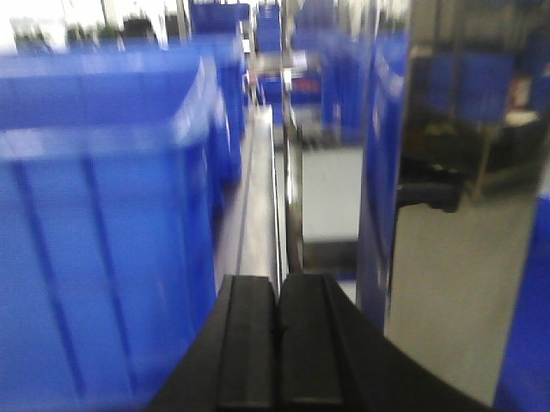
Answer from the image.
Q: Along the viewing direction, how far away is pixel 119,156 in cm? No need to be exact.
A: 19 cm
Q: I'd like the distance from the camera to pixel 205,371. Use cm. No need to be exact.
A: 8 cm
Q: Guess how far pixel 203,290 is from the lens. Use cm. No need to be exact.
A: 25 cm
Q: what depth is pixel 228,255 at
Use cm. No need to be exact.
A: 41 cm
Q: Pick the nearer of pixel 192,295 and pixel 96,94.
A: Pixel 192,295
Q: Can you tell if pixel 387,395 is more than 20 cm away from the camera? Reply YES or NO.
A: NO
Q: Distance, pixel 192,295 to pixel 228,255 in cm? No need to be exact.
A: 17 cm
